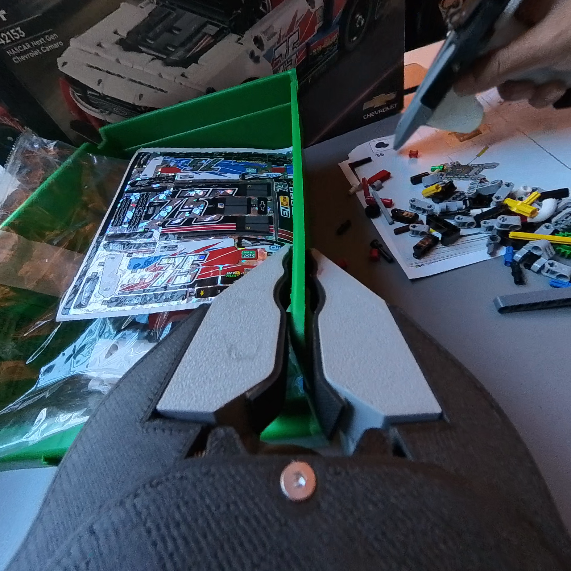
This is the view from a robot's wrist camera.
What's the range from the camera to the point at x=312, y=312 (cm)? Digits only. 11.2
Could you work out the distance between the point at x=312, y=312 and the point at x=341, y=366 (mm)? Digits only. 39
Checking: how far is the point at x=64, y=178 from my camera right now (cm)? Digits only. 24.8
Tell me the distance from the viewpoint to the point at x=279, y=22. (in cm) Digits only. 29.8
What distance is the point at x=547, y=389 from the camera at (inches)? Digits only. 5.7
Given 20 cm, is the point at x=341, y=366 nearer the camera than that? Yep
